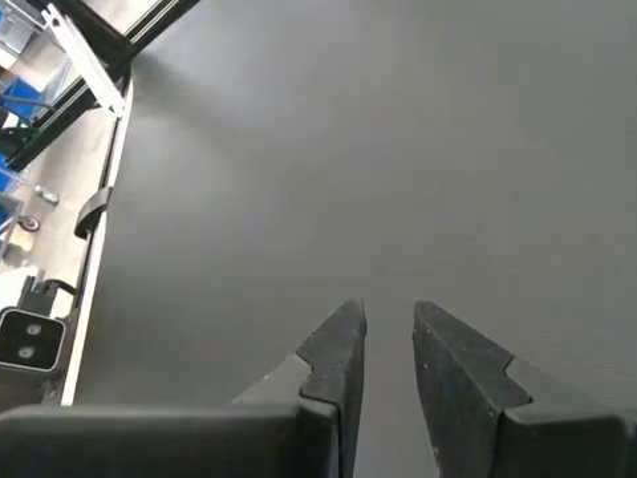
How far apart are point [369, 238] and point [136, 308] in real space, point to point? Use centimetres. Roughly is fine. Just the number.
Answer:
19
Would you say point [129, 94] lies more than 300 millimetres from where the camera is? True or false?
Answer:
True
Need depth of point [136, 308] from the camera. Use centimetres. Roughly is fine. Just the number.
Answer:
32
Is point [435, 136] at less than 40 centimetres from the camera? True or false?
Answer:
True
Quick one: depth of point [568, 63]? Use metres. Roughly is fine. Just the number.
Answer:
0.19
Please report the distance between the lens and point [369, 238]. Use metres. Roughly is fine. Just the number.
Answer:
0.22
